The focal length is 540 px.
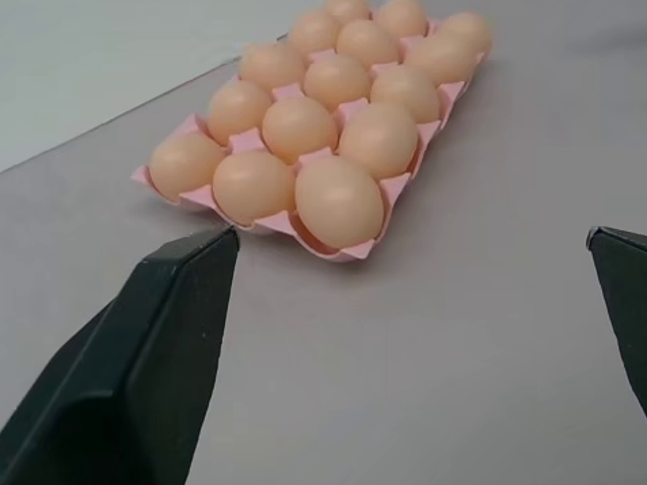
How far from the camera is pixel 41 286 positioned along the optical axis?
26.5 centimetres

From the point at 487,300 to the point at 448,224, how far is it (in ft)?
0.170

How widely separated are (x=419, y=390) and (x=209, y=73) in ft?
0.918

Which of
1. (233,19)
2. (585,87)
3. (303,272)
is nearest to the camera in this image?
(303,272)

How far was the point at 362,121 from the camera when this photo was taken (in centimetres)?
26.8

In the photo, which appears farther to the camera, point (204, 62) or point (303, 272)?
point (204, 62)

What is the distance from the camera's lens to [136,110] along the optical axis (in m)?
0.363

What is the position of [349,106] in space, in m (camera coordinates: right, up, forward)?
(0.015, 0.076, 0.293)

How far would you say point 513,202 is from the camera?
0.280 m

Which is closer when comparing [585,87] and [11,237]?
[11,237]

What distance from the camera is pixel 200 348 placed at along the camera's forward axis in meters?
0.083

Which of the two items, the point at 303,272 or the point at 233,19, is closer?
the point at 303,272

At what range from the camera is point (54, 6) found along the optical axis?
492 millimetres

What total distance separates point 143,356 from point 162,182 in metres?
0.214

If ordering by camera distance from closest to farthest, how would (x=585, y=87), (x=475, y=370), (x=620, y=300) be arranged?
(x=620, y=300) → (x=475, y=370) → (x=585, y=87)

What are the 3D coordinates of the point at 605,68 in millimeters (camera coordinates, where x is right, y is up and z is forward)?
(201, 124, 359)

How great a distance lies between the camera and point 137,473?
0.222ft

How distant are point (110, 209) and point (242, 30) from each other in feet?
0.694

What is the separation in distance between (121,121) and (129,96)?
0.029 m

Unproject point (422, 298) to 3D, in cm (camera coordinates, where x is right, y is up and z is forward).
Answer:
(4.6, -2.6, 24.4)

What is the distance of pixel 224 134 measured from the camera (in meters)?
0.292

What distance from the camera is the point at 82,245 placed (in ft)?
0.923

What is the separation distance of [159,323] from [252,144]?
0.728ft
